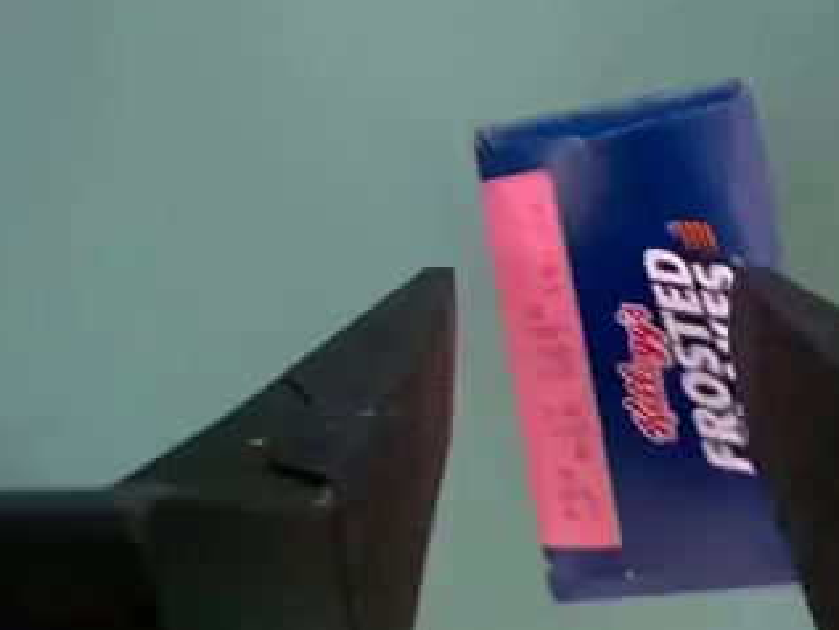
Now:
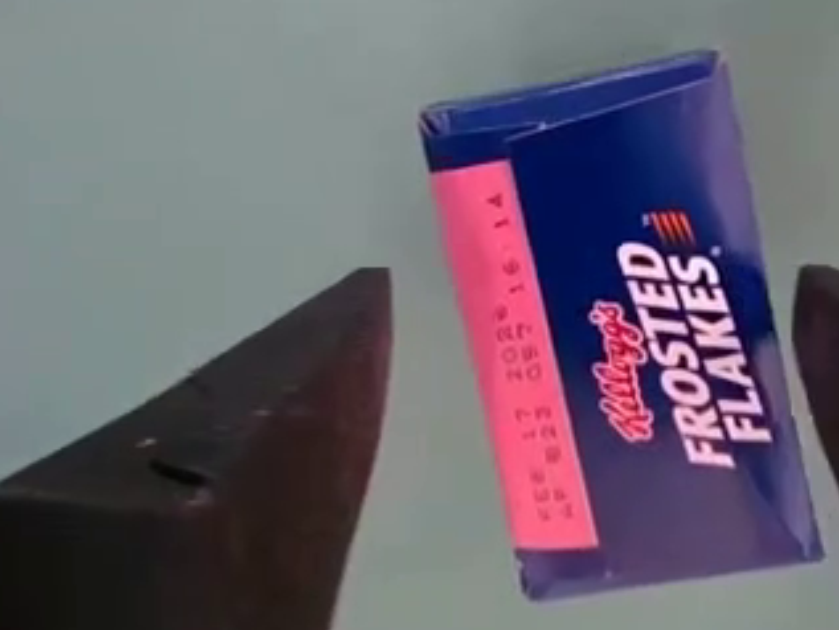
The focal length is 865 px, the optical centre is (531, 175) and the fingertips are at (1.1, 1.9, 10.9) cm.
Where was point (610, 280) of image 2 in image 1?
[637, 284]
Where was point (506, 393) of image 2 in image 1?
[539, 390]
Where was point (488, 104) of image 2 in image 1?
[535, 122]
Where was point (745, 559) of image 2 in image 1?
[760, 567]
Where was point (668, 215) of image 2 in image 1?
[692, 224]
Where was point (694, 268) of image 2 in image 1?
[716, 275]
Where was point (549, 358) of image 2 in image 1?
[581, 358]
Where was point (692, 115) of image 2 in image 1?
[714, 133]
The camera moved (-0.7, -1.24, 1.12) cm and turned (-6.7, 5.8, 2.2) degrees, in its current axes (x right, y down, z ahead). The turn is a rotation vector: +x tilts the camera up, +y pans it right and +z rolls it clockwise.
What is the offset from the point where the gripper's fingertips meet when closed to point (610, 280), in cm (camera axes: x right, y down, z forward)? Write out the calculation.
Match in image 1: (637, 284)
Lens distortion: small
Corrected for the turn = (637, 284) rotated by (6.7, -5.8, -2.2) degrees = (550, 179)
Shift in y = 179 − 280 = -101 px
Pixels from centre = 179 − 175 = 4 px
Depth = (focal length × move down − pixels from centre × move ahead) ÷ shift = (865 × (-1.24) − 4 × 1.12) ÷ (-101) = (-1072.6 − 4.48) ÷ (-101) = -1077.08 ÷ (-101) = 10.7 cm
Right of the camera = (x − centre x) × depth ÷ focal length = (610 − 531) × 10.7 ÷ 865 = 1.0 cm
Down from the camera = (y − centre y) × depth ÷ focal length = (280 − 175) × 10.7 ÷ 865 = 1.3 cm
Offset = (right, down, depth) − fingertips = (1.0, 1.3, 10.7) − (1.1, 1.9, 10.9) = (-0.1, -0.6, -0.2) cm
If I closed now, would that point be between the fingertips? yes
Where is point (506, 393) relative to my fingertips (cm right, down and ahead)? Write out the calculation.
Match in image 1: (539, 390)
Lens distortion: small
Corrected for the turn = (539, 390) rotated by (6.7, -5.8, -2.2) degrees = (458, 287)
Shift in y = 287 − 393 = -106 px
Pixels from centre = 287 − 175 = 112 px
Depth = (focal length × move down − pixels from centre × move ahead) ÷ shift = (865 × (-1.24) − 112 × 1.12) ÷ (-106) = (-1072.6 − 125.44) ÷ (-106) = -1198.04 ÷ (-106) = 11.3 cm
Right of the camera = (x − centre x) × depth ÷ focal length = (506 − 531) × 11.3 ÷ 865 = -0.3 cm
Down from the camera = (y − centre y) × depth ÷ focal length = (393 − 175) × 11.3 ÷ 865 = 2.8 cm
Offset = (right, down, depth) − fingertips = (-0.3, 2.8, 11.3) − (1.1, 1.9, 10.9) = (-1.4, 0.9, 0.4) cm
If I closed now, would that point be between the fingertips? maybe
